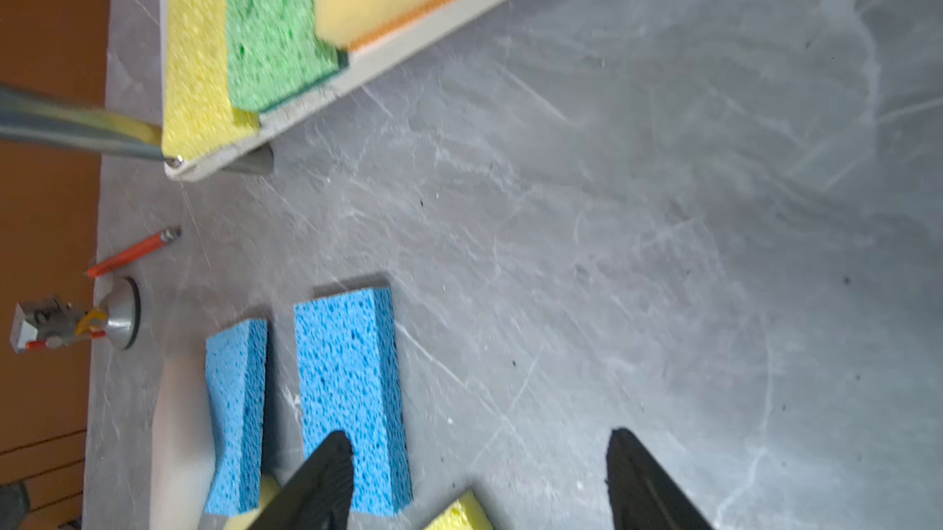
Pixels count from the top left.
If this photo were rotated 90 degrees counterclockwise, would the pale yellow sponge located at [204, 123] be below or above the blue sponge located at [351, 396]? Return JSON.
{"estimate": "below"}

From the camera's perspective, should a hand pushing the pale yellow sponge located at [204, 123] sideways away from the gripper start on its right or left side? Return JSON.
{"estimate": "right"}

